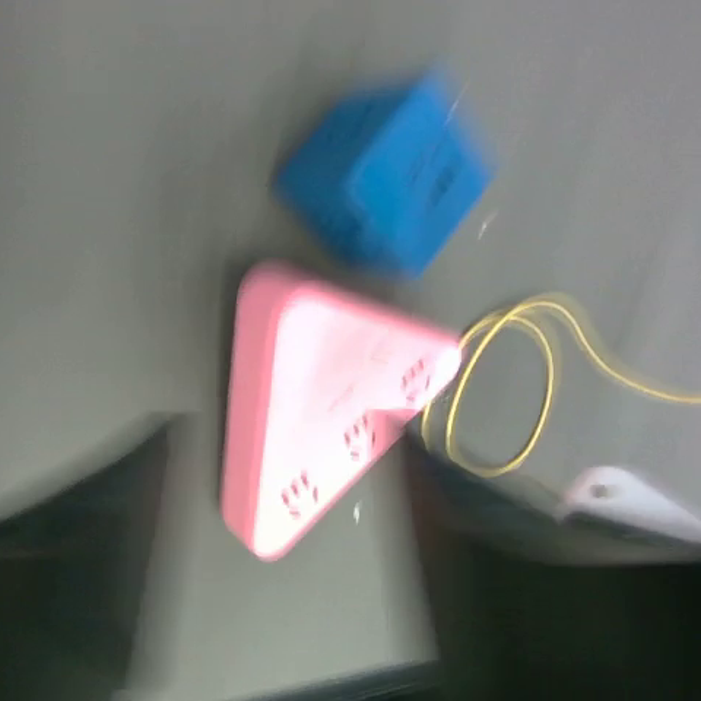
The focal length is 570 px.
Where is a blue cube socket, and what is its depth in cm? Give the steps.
Position in the image: (386, 175)
Endpoints: (327, 248), (452, 102)
Apparent size = sqrt((452 - 327)**2 + (248 - 102)**2) = 192 px
Real size ~ 8.1 cm
Depth = focal length * real size / apparent size = 570 * 8.1 / 192 = 24.0 cm
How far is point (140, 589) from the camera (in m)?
0.123
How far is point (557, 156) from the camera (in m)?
0.353
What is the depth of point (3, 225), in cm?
21.3
